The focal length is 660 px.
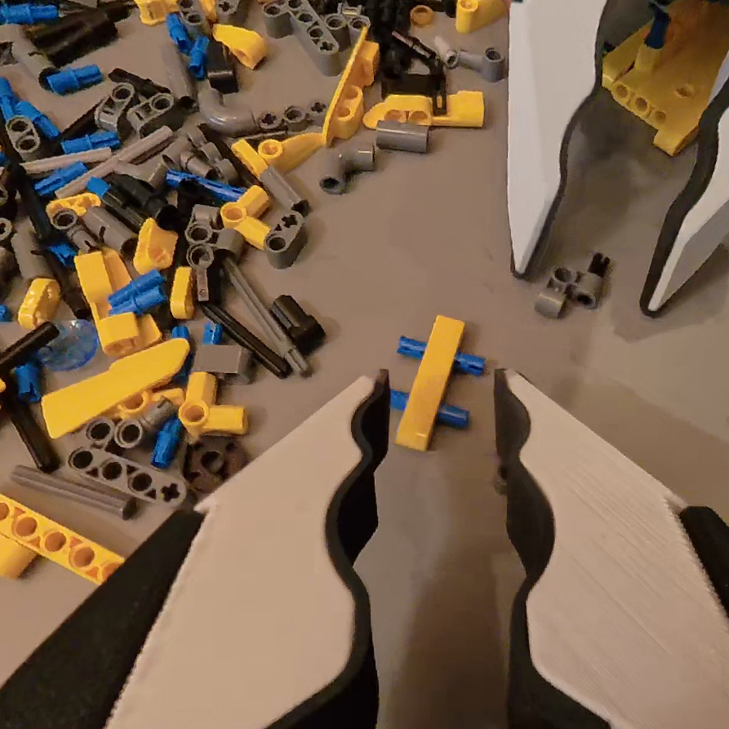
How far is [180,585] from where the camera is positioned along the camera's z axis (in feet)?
0.271

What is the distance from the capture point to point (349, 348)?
18.8cm

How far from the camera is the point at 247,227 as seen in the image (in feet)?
0.660

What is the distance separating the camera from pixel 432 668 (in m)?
0.146

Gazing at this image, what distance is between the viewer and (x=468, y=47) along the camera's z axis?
24.1 centimetres

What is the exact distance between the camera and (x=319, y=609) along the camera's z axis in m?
0.077

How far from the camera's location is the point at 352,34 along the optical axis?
0.785ft

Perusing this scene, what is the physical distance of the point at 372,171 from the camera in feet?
0.714

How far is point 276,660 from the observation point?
0.071 m

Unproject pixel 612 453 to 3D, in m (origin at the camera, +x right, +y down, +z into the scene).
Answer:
(0.041, 0.015, 0.101)

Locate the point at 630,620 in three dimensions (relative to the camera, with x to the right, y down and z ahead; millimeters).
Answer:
(32, 30, 71)
